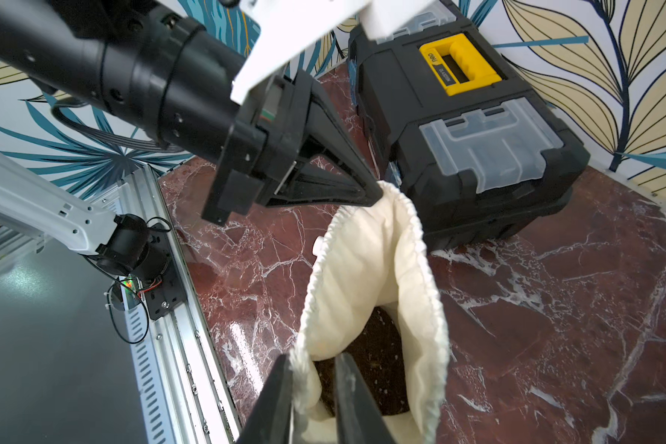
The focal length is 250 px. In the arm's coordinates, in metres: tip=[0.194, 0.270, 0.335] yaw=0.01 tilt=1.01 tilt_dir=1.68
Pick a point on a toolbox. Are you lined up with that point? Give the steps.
Toolbox: pixel (470, 143)
Going straight down, the gripper lands at: (313, 366)
Error right in the picture ≈ 0.165 m
Error up in the picture ≈ 0.224 m
Picture right, in the arm's axes = (cos(yaw), sin(yaw)) = (cos(0.01), sin(0.01)) = (1.000, 0.010)
Picture up, in the arm's axes = (-sin(yaw), cos(yaw)) = (-0.010, 1.000)
Move = error right * picture right + error up * picture up = 0.165 * (1.000, 0.010) + 0.224 * (-0.010, 1.000) = (0.163, 0.226) m
Goal = tip + move = (0.194, 0.270) + (0.163, 0.226) = (0.357, 0.496) m
Length of the move = sqrt(0.163^2 + 0.226^2) = 0.279 m
Lined up (within 0.02 m)? 0.279 >= 0.02, so no
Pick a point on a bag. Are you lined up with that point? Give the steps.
Bag: pixel (362, 232)
Going straight down, the gripper lands at: (313, 366)
Error right in the picture ≈ 0.026 m
Error up in the picture ≈ 0.083 m
Picture right, in the arm's axes = (cos(yaw), sin(yaw)) = (cos(0.01), sin(0.01)) = (1.000, 0.010)
Picture up, in the arm's axes = (-sin(yaw), cos(yaw)) = (-0.010, 1.000)
Move = error right * picture right + error up * picture up = 0.026 * (1.000, 0.010) + 0.083 * (-0.010, 1.000) = (0.025, 0.083) m
Goal = tip + move = (0.194, 0.270) + (0.025, 0.083) = (0.219, 0.353) m
Length of the move = sqrt(0.025^2 + 0.083^2) = 0.087 m
Lined up (within 0.02 m)? 0.087 >= 0.02, so no
